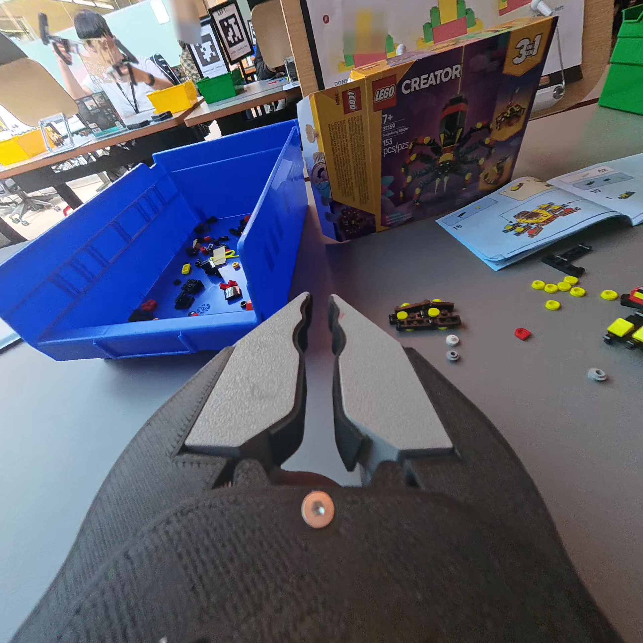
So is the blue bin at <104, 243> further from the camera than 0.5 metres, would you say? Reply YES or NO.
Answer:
NO
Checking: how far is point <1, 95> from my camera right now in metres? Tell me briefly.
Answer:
Maybe 1.312 metres.
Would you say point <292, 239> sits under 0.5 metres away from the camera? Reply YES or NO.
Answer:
YES
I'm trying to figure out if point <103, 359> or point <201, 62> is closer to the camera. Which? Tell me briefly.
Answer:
Going with point <103, 359>.
